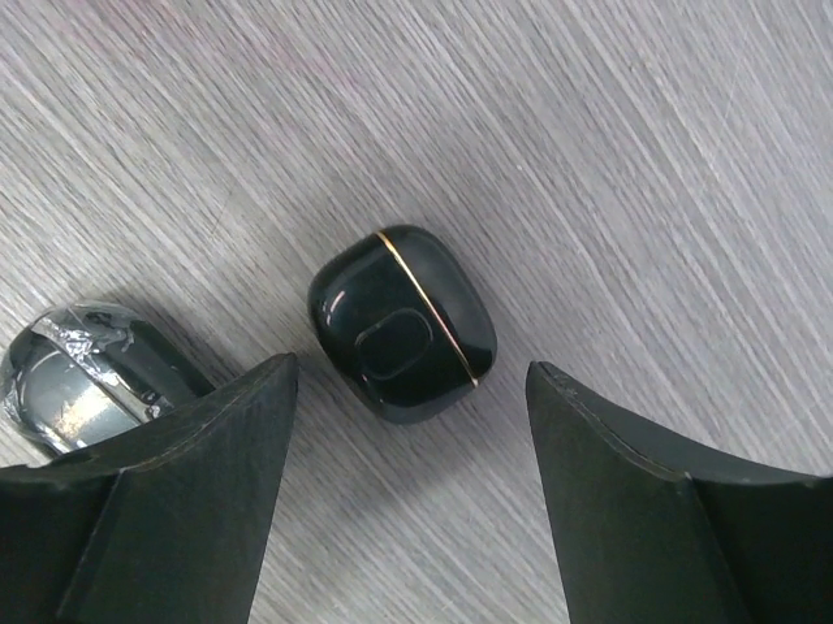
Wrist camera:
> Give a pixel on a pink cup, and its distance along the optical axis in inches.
No pink cup in view
> how far from the shut charging case seen at [401, 323] are the gripper tips right now
1.0 inches
